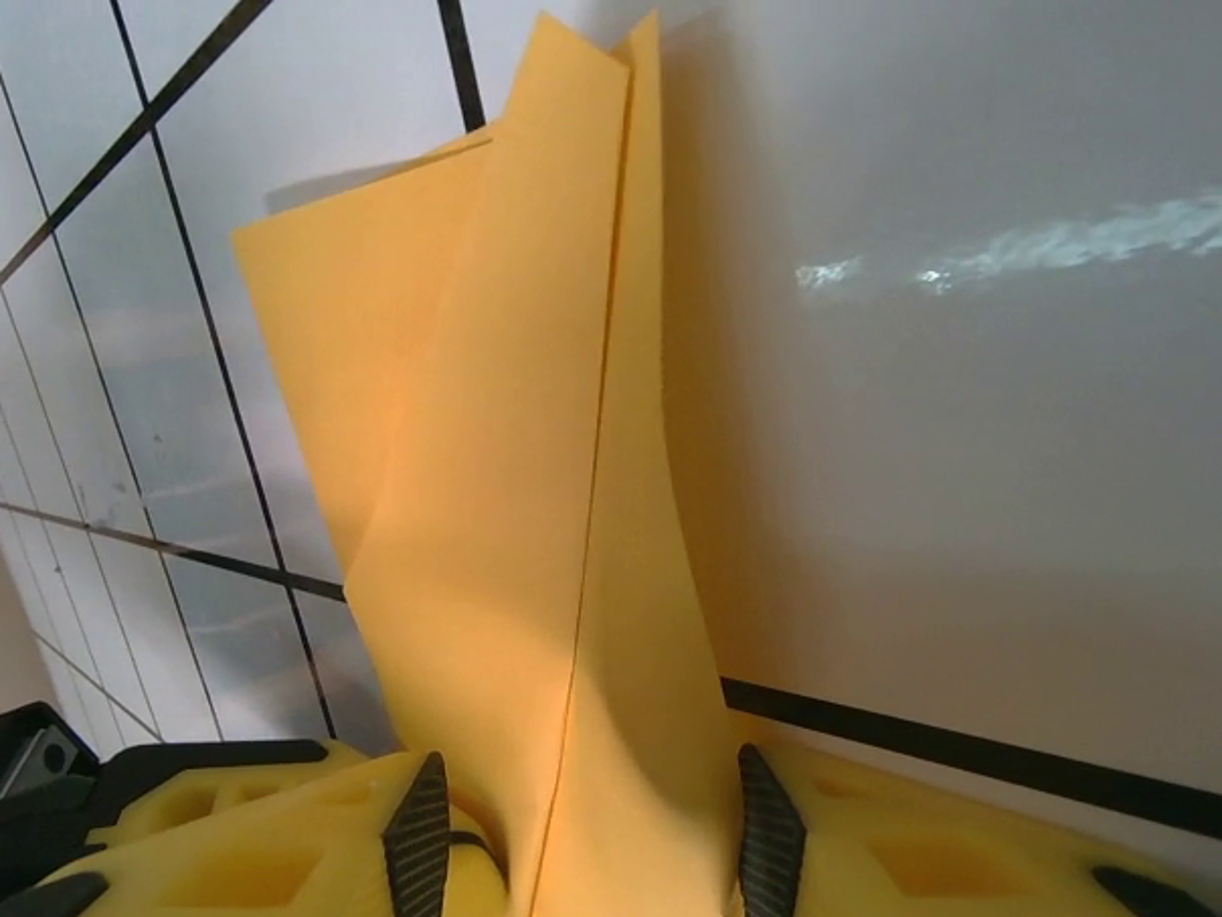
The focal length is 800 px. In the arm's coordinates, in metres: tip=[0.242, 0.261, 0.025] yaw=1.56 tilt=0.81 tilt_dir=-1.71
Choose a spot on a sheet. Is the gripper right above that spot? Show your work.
Sheet: pixel (512, 403)
Where the gripper would land: (644, 752)
Error right in the picture ≈ -0.022 m
Error up in the picture ≈ 0.040 m
Picture right, in the arm's axes = (cos(yaw), sin(yaw)) = (cos(1.56), sin(1.56)) = (0.011, 1.000)
Picture up, in the arm's axes = (-sin(yaw), cos(yaw)) = (-1.000, 0.011)
Move = error right * picture right + error up * picture up = -0.022 * (0.011, 1.000) + 0.040 * (-1.000, 0.011) = (-0.040, -0.022) m
Goal = tip + move = (0.242, 0.261) + (-0.040, -0.022) = (0.202, 0.239) m
Length of the move = sqrt((-0.040)^2 + (-0.022)^2) = 0.046 m
Lined up (within 0.02 m)? 0.046 >= 0.02, so no
